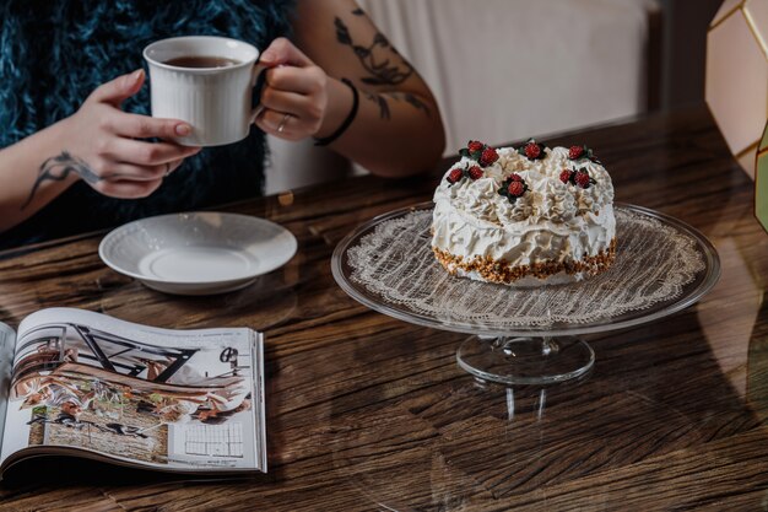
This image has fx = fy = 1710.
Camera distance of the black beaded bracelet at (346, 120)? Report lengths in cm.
163.9
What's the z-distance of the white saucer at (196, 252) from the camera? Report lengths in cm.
143.5
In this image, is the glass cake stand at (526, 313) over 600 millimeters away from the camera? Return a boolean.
True
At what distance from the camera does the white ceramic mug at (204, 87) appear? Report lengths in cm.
131.6
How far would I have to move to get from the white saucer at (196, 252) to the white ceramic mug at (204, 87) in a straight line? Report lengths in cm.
17.4
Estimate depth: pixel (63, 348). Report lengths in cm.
124.3
